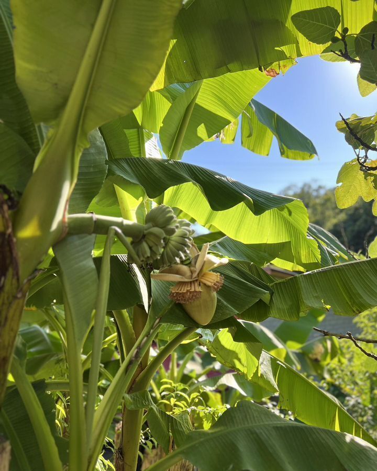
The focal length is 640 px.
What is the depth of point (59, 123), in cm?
163.3
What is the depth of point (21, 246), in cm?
153.1
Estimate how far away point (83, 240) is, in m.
1.673
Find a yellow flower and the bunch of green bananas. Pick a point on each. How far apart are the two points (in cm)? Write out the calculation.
Yellow flower: pixel (196, 283), depth ≈ 191.2 cm
Bunch of green bananas: pixel (163, 238), depth ≈ 170.4 cm
Offset across the image ≈ 16.3 cm
Depth offset = 191.2 - 170.4 = 20.8 cm
Straight-line distance = sqrt(offset across the image^2 + depth offset^2) = sqrt(16.3^2 + 20.8^2) = 26.4 cm
